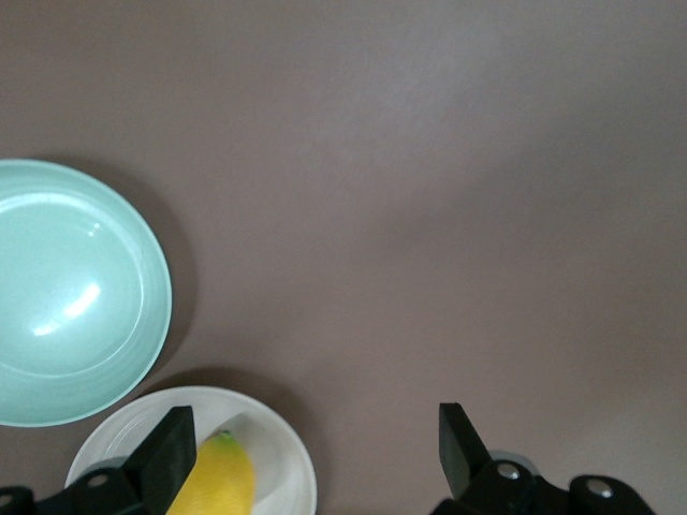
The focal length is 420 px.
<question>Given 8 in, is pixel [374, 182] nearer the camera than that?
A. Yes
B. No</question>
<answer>B. No</answer>
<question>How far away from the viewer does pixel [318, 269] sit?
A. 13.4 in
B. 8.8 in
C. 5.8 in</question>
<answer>A. 13.4 in</answer>
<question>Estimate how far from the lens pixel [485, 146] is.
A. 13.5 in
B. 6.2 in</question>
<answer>A. 13.5 in</answer>
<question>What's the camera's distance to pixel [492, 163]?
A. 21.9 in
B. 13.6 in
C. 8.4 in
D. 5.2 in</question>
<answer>B. 13.6 in</answer>
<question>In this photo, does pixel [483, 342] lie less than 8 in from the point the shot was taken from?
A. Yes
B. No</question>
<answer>B. No</answer>
